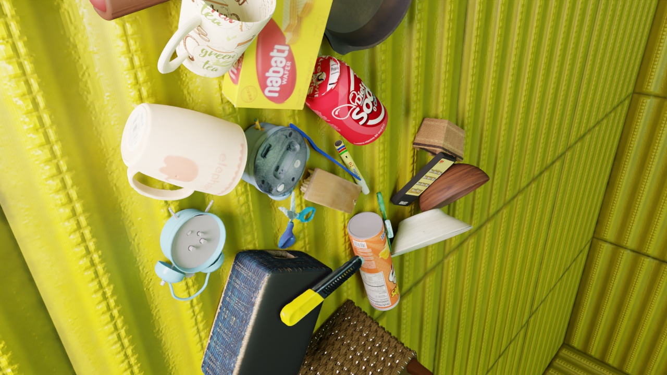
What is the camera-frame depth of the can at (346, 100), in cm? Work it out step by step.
Edge pixels: (314, 68), (384, 130)
Real size across the view ≈ 13.0 cm
Apparent size = √((384 − 314)² + (130 − 68)²) = 94 px
Focal length ≈ 480 px
Distance = focal length × real size ÷ apparent size = 480 × 13.0 ÷ 94 = 66.4 cm
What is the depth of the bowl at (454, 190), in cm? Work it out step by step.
Edge pixels: (420, 209), (485, 172)
Real size across the view ≈ 14.9 cm
Apparent size = √((485 − 420)² + (209 − 172)²) = 75 px
Distance = focal length × real size ÷ apparent size = 480 × 14.9 ÷ 75 = 95.4 cm
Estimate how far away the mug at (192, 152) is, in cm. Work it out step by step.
Edge pixels: (120, 151), (247, 151)
Real size across the view ≈ 13.2 cm
Apparent size = 247 − 120 = 127 px
Distance = focal length × real size ÷ apparent size = 480 × 13.2 ÷ 127 = 49.9 cm
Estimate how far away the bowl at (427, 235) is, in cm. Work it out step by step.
Edge pixels: (391, 254), (472, 226)
Real size across the view ≈ 16.6 cm
Apparent size = √((472 − 391)² + (254 − 226)²) = 86 px
Distance = focal length × real size ÷ apparent size = 480 × 16.6 ÷ 86 = 92.7 cm
